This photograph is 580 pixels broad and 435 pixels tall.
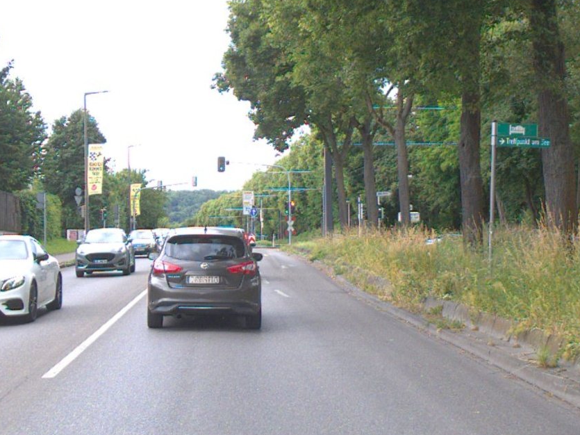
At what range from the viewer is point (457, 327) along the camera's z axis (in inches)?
648

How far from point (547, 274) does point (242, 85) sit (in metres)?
32.2

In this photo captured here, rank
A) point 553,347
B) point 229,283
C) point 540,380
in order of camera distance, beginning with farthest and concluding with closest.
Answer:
1. point 229,283
2. point 553,347
3. point 540,380

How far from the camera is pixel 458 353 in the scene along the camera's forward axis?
14181 millimetres

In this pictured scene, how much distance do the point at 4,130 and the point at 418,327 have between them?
2298 inches

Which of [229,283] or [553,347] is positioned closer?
[553,347]

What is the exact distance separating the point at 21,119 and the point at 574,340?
64564mm

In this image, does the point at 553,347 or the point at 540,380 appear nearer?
the point at 540,380

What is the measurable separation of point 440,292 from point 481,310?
3458 millimetres

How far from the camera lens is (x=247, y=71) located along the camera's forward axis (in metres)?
52.3

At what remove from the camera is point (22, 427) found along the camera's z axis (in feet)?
28.4

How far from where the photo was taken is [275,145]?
5224 centimetres

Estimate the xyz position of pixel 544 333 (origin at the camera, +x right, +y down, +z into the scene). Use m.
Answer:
(2.64, 1.15, 11.77)

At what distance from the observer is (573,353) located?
11832 mm

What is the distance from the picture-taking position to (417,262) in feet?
68.1

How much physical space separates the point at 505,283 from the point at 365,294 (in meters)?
10.1

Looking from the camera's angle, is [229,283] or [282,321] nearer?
[229,283]

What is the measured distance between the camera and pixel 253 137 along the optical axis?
53.8 m

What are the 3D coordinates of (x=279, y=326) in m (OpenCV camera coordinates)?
(-0.17, 1.66, 17.96)

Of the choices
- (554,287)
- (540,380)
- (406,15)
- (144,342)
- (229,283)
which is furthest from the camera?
(406,15)

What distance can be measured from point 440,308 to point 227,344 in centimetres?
511

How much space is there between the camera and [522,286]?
45.2 ft

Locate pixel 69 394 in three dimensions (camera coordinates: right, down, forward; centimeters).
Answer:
(-206, 157, 1040)
